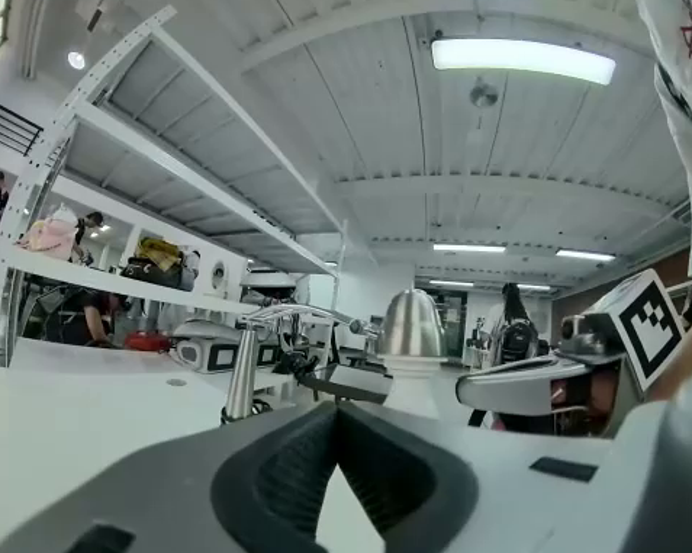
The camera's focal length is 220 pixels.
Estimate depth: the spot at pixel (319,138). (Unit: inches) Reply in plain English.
The z-distance from the camera to the spot at pixel (319,138) is 83.6 inches.
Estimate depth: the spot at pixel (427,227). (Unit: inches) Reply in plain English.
The z-distance from the camera to the spot at pixel (427,227) is 147.5 inches.
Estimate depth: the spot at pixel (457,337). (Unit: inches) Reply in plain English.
The z-distance from the camera to the spot at pixel (457,337) is 215.5 inches.
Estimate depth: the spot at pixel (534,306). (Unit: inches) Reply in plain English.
The z-distance from the camera to the spot at pixel (534,306) is 191.1 inches.
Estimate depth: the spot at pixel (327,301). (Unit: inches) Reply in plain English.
The z-distance from the camera to the spot at pixel (327,301) is 197.4 inches.
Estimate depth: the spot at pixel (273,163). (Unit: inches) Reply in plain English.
The z-distance from the camera to the spot at pixel (273,163) is 44.4 inches.
